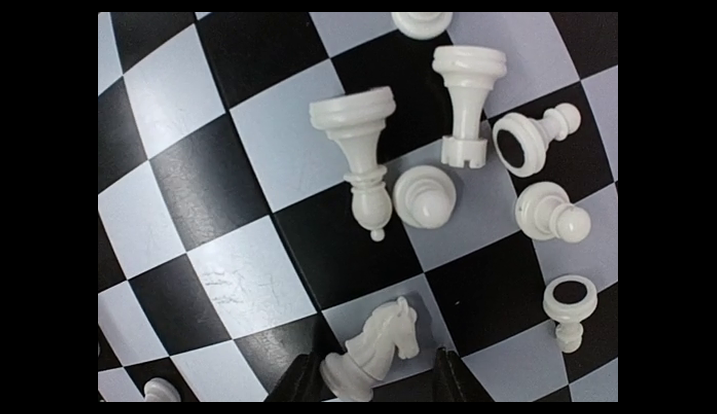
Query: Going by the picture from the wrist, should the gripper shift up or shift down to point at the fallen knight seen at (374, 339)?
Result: up
